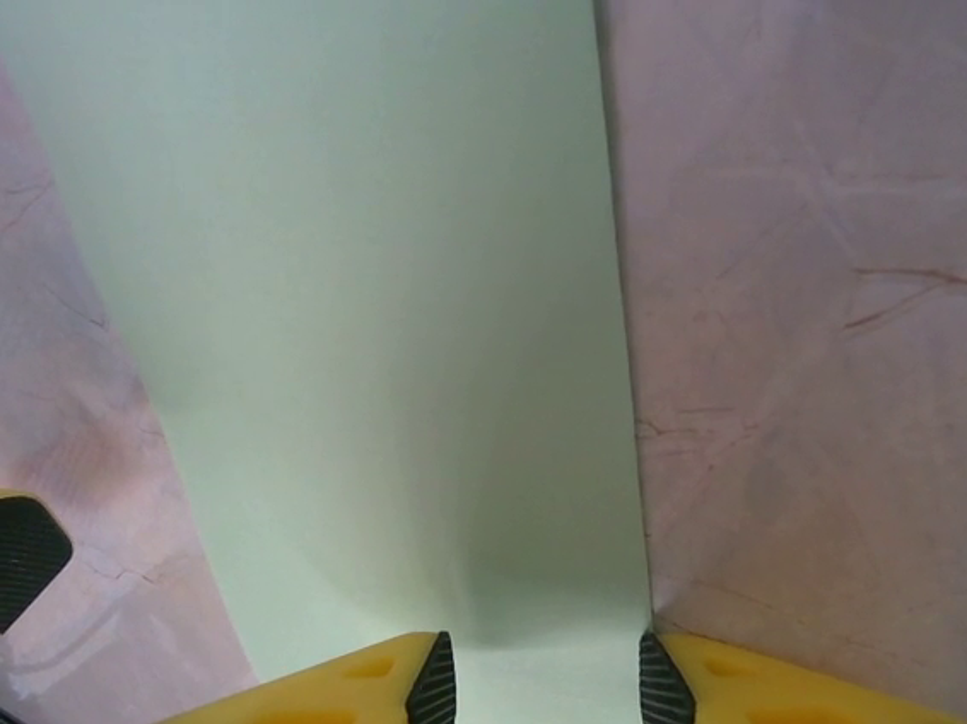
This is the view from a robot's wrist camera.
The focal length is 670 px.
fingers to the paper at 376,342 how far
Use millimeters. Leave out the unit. 50
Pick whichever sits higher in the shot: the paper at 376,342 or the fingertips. the paper at 376,342
